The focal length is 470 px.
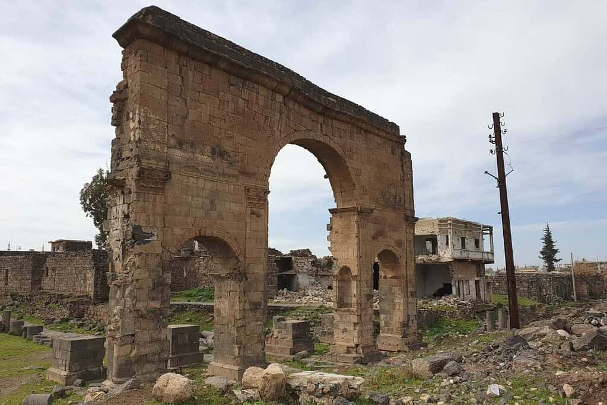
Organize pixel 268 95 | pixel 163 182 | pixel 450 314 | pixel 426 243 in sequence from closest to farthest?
pixel 163 182 → pixel 268 95 → pixel 450 314 → pixel 426 243

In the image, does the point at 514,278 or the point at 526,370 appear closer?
the point at 526,370

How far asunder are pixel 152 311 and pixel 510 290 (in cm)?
1207

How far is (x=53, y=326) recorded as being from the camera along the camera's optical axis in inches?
781

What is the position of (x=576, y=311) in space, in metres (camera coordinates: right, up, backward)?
(13.57, -5.43, -23.31)

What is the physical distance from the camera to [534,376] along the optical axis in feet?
26.6

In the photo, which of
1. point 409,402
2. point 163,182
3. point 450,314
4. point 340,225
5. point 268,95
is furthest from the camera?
point 450,314

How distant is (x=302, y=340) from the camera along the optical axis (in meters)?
14.3

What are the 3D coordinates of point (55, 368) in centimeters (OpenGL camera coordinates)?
(-593, -397, -1122)

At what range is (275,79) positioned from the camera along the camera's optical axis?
11375 millimetres

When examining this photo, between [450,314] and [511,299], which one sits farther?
[450,314]

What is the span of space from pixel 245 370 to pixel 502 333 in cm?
983

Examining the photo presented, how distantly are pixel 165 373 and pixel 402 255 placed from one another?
9.21 meters

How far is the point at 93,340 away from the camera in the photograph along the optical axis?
37.4ft

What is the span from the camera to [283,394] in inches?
309

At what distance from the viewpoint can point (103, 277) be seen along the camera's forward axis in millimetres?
22688

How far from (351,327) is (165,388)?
6.92 meters

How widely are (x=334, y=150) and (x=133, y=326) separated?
7433 millimetres

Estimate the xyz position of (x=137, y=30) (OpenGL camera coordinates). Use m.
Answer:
(-3.12, 3.23, -8.81)

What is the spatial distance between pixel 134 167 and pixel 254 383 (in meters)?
4.41

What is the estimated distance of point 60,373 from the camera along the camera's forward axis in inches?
428

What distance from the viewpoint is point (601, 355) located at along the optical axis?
928cm
